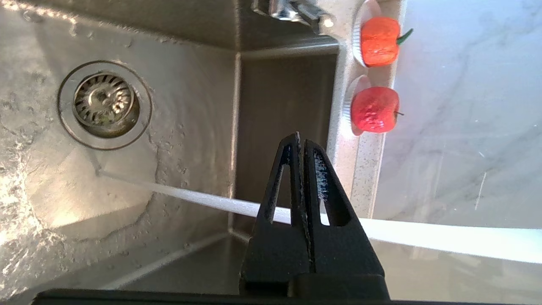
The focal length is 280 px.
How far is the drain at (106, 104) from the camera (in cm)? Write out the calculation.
Actual span ≈ 12.0 cm
Edges: (59, 110), (150, 100)
Span in pixels = sqrt((150 - 59)^2 + (110 - 100)^2) = 92 px
Distance = focal length * actual span / span in pixels = 280 * 12.0 / 92 = 36.5 cm
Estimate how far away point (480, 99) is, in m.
0.437
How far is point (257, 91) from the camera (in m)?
0.532
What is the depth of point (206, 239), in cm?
55.1
